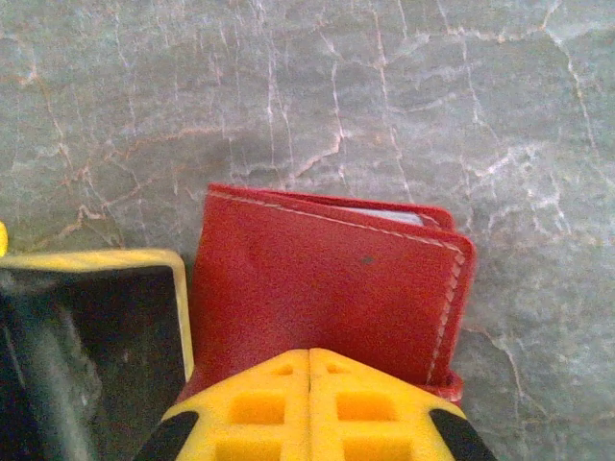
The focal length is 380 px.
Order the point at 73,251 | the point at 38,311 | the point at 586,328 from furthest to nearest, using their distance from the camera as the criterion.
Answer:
the point at 73,251
the point at 586,328
the point at 38,311

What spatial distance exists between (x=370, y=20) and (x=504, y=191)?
0.06 meters

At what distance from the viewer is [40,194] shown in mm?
155

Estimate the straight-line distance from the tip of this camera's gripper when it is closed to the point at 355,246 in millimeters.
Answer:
33

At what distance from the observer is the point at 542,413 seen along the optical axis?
91 millimetres

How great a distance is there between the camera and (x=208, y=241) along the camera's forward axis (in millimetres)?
118

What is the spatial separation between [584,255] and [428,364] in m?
0.05

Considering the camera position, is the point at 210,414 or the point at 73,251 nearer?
the point at 210,414

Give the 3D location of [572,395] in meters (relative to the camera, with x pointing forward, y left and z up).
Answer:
(0.089, -0.063, -0.040)

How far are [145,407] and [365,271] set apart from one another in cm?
6.2

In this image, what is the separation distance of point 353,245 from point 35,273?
69mm

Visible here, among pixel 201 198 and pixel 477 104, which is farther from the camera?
pixel 201 198

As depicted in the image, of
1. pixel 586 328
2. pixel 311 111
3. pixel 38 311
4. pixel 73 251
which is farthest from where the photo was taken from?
pixel 73 251

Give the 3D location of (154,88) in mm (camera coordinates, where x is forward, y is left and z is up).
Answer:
(135, 57, 50)

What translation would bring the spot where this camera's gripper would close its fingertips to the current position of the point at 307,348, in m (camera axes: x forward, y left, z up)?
(0.012, 0.002, 0.001)

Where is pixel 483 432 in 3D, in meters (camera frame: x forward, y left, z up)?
(0.096, -0.044, -0.053)

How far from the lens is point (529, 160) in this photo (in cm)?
9.3

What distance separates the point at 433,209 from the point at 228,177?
0.07 m

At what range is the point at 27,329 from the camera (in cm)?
6.1

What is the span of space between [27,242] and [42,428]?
11.7 centimetres

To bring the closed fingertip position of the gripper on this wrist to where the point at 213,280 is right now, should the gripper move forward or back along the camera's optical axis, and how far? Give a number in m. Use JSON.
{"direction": "forward", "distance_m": 0.023}

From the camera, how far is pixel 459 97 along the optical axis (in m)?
0.10

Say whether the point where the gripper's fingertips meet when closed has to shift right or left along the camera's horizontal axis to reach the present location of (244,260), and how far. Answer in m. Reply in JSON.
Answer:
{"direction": "left", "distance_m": 0.020}

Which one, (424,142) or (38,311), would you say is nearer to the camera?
(38,311)

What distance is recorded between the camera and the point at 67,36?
151 mm

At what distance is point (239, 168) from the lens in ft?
0.40

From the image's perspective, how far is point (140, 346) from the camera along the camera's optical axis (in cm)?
8.3
